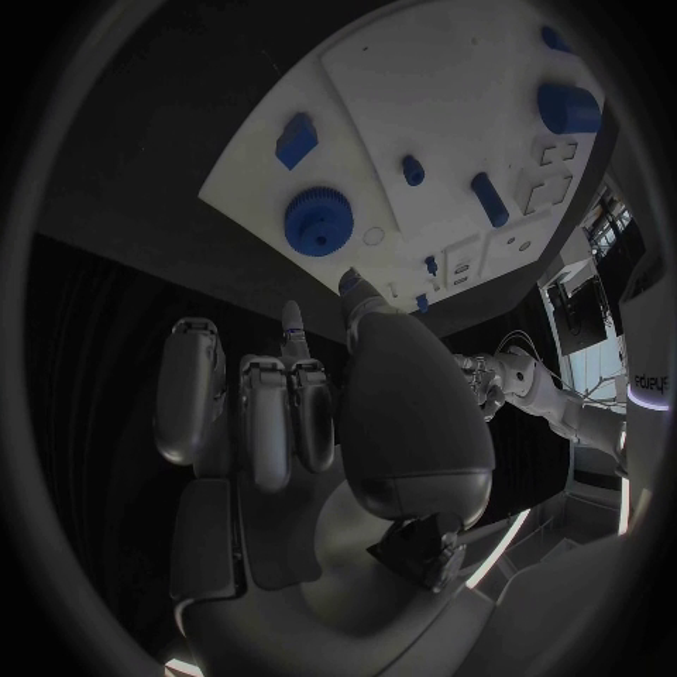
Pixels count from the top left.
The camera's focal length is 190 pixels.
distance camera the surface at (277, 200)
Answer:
13.4 centimeters
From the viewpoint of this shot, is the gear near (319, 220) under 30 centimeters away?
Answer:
yes
